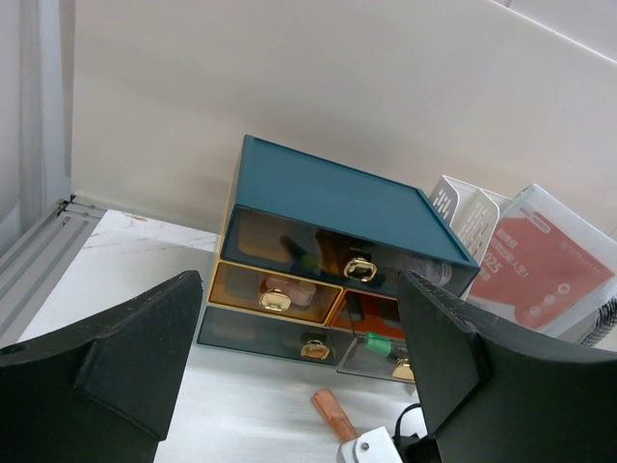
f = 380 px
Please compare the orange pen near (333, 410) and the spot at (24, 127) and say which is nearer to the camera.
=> orange pen near (333, 410)
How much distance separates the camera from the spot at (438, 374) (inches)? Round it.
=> 4
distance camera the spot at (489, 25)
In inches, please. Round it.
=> 24
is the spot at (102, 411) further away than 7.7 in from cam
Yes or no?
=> no
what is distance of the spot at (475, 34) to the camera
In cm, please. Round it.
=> 62
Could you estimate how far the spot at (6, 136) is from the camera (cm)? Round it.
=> 59
